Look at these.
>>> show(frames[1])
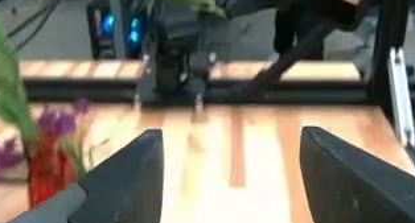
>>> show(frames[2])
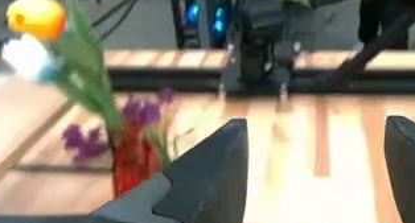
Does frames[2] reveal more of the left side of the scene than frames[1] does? yes
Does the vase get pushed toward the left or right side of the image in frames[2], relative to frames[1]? right
